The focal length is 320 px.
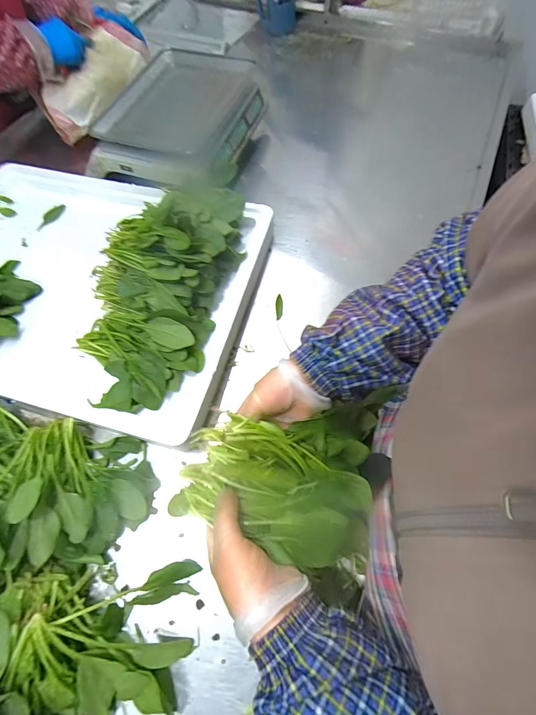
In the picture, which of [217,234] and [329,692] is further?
[217,234]

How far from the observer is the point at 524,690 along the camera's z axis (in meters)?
0.130

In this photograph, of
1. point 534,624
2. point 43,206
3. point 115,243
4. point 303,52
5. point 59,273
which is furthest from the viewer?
point 303,52

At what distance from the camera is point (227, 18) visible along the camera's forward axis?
1047mm

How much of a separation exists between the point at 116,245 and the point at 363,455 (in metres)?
0.485

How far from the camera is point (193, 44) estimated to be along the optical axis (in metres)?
0.907

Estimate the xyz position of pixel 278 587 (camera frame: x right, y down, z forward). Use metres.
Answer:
(0.008, 0.183, 0.257)

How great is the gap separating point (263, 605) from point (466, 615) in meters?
0.149

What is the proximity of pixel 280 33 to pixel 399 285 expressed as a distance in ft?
3.688

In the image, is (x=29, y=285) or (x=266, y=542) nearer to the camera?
(x=266, y=542)

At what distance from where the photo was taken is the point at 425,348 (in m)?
0.337

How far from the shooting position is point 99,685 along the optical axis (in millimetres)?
337

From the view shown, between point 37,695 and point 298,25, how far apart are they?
1547mm

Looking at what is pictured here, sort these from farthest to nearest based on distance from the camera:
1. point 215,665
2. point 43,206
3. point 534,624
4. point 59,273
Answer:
point 43,206 > point 59,273 > point 215,665 > point 534,624

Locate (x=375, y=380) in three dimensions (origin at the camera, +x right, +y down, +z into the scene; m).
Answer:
(0.109, 0.023, 0.327)

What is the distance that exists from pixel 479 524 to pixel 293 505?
181 mm

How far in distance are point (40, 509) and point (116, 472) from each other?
0.296 feet

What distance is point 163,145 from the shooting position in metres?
0.592

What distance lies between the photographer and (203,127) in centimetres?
61.7

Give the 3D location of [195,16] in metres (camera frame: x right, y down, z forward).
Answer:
(-0.229, -1.073, 1.018)

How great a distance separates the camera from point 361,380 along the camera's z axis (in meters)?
0.328

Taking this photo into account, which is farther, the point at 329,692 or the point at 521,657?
the point at 329,692

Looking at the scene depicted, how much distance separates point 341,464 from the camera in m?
0.354
